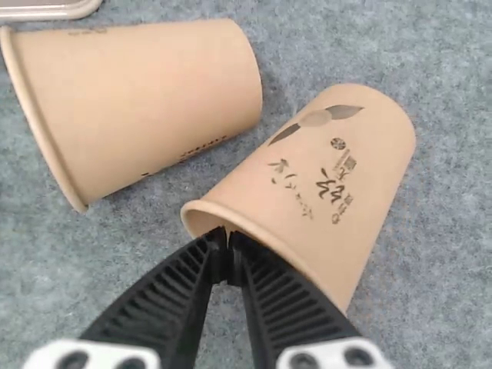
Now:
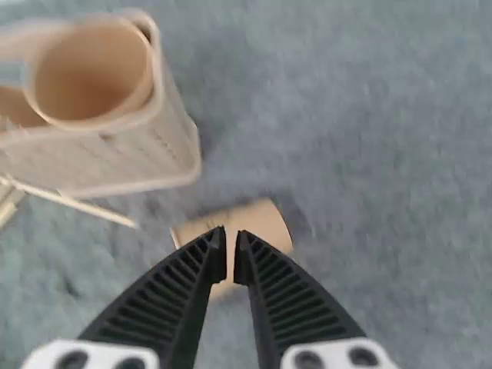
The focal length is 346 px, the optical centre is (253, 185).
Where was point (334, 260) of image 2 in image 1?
hidden
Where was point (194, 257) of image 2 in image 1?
on the gripper
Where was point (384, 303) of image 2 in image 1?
[406, 227]
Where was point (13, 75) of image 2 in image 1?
out of view
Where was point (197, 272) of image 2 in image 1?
on the gripper
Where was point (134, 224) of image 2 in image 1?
out of view
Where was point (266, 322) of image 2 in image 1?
on the gripper
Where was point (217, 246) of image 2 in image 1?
on the gripper
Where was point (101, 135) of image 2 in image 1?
out of view
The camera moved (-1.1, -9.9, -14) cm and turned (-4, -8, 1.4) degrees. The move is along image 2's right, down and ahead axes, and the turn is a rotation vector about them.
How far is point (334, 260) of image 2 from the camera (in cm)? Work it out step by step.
In image 1: hidden, so can't triangulate
Depth: about 32.5 cm
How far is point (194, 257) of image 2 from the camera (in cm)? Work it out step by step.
In image 1: it moves with the camera, so can't triangulate
Depth: about 11.6 cm
